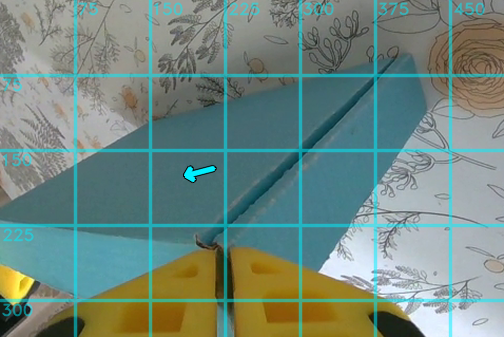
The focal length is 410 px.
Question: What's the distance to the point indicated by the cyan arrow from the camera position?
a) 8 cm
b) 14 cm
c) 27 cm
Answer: b

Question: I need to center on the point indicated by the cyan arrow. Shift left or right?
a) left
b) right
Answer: a

